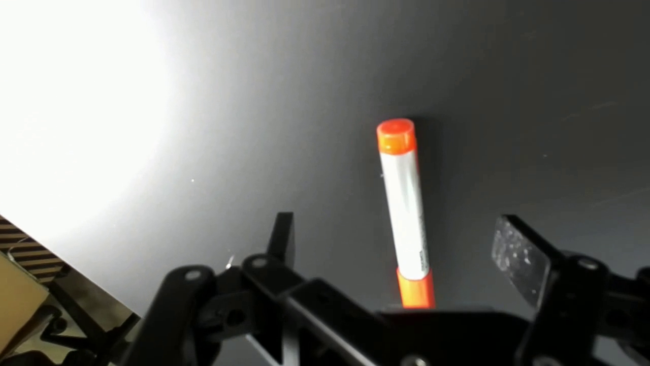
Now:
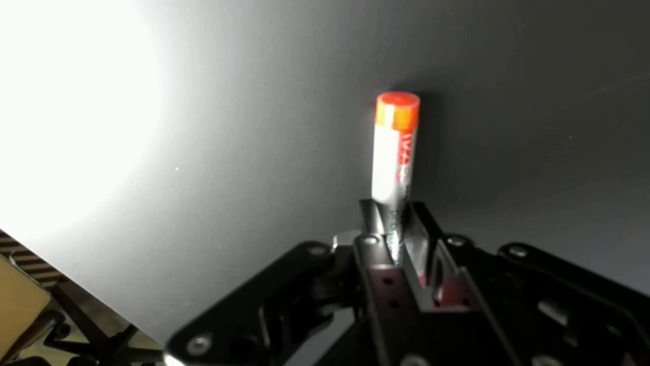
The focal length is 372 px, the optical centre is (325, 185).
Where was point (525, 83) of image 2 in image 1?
[510, 110]
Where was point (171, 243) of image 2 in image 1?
[185, 248]
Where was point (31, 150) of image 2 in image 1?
[60, 164]
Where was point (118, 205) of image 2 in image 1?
[137, 213]
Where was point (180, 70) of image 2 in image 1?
[200, 96]
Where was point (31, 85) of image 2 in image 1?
[63, 107]
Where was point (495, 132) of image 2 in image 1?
[483, 152]
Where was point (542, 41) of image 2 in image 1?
[524, 75]
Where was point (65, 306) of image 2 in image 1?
[62, 301]
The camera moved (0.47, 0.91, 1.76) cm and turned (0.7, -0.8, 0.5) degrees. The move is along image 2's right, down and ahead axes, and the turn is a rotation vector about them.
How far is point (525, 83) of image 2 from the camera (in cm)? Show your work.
In image 1: (510, 110)
Lens distortion: small
With the camera's turn undone = (510, 110) rotated by (-0.7, 0.8, -0.5) degrees = (515, 113)
Disparity in y = 113 - 83 = 30 px
Pixels from centre = 113 - 185 = -72 px
Depth = (focal length × move down - pixels from centre × move ahead) / disparity = (372 × 0.91 - (-72) × 1.76) / 30 = (338.52 - (-126.72)) / 30 = 465.24 / 30 = 15.5 cm
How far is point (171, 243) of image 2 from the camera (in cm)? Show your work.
In image 1: (185, 248)
Lens distortion: small
With the camera's turn undone = (185, 248) rotated by (-0.7, 0.8, -0.5) degrees = (191, 254)
Disparity in x = 191 - 171 = 20 px
Pixels from centre = 191 - 325 = -134 px
Depth = (focal length × move right - pixels from centre × move ahead) / disparity = (372 × 0.47 - (-134) × 1.76) / 20 = (174.84 - (-235.84)) / 20 = 410.68 / 20 = 20.5 cm
